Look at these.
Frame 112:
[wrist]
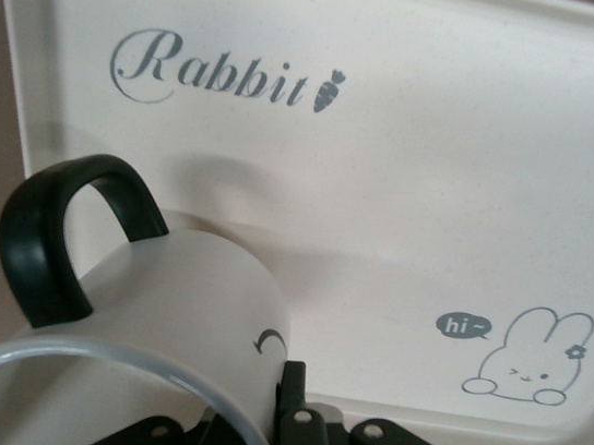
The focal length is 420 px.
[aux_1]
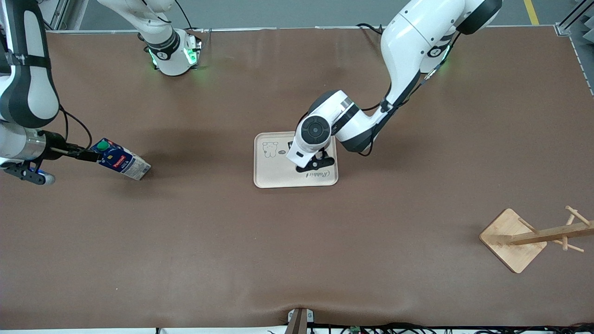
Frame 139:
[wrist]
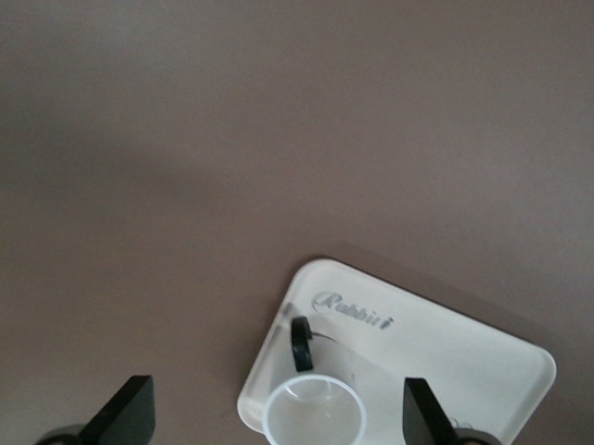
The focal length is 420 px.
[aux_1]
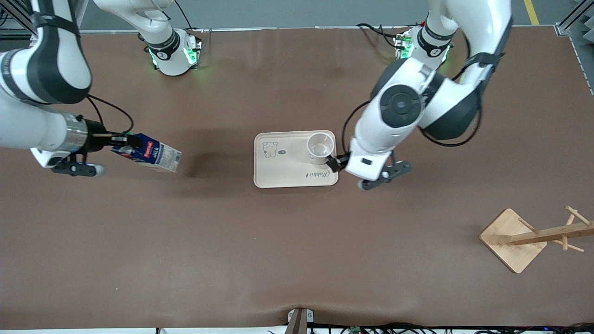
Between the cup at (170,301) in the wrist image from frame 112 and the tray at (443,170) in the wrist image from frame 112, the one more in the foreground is the cup.
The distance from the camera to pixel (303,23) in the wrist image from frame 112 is 0.153 m.
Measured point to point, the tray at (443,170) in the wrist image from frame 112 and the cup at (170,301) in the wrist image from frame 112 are 0.120 m apart.
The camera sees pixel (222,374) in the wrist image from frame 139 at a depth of 0.466 m.
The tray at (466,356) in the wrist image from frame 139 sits 0.452 m from the camera.
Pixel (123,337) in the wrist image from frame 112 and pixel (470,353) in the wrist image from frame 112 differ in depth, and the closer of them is pixel (123,337) in the wrist image from frame 112.
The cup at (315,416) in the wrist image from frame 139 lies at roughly 0.459 m from the camera.
